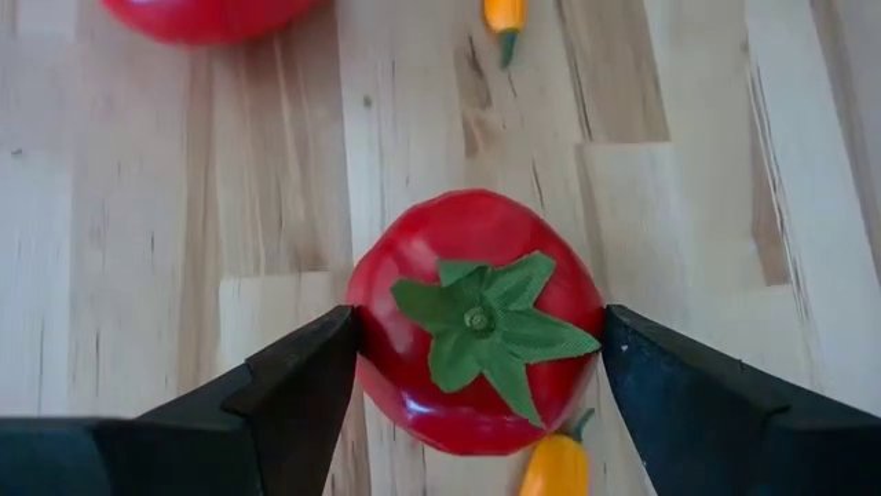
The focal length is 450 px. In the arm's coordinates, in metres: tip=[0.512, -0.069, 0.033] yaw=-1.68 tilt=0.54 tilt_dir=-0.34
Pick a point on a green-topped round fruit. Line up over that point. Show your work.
Green-topped round fruit: at (475, 324)
Where the gripper would land: (484, 329)
Gap right in the image ≈ -0.005 m
Gap up in the image ≈ 0.001 m
Image right, in the arm's axes = (cos(yaw), sin(yaw)) = (cos(-1.68), sin(-1.68)) = (-0.109, -0.994)
Image up, in the arm's axes = (-sin(yaw), cos(yaw)) = (0.994, -0.109)
Move = gap right × image right + gap up × image up = -0.005 × (-0.109, -0.994) + 0.001 × (0.994, -0.109) = (0.002, 0.005) m
Goal = tip + move = (0.512, -0.069) + (0.002, 0.005) = (0.514, -0.064) m
Length of the move = √(0.002² + 0.005²) = 0.005 m
Lined up already (within 0.02 m)? 0.005 < 0.02, so yes
